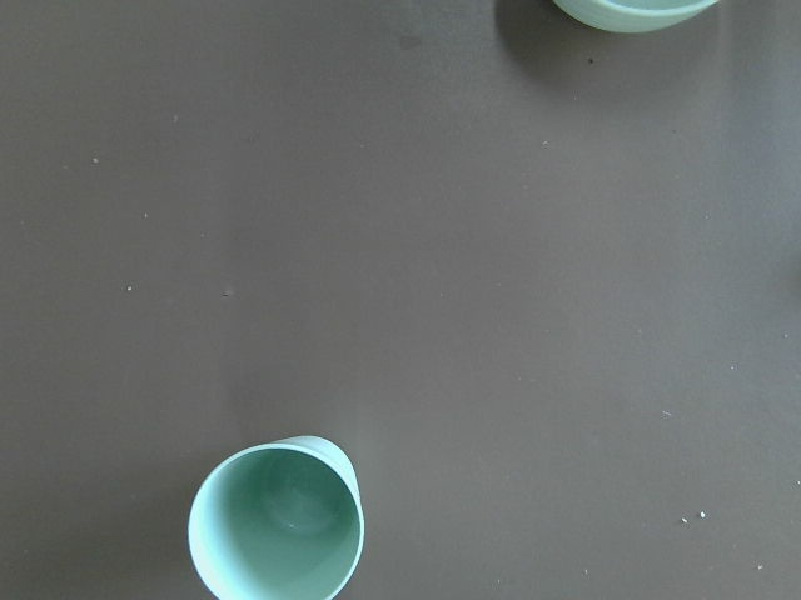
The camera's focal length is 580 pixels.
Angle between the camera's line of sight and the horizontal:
86°
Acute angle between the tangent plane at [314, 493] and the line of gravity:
88°
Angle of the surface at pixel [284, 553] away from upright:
4°
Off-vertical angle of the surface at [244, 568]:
3°
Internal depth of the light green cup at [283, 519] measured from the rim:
0.082 meters
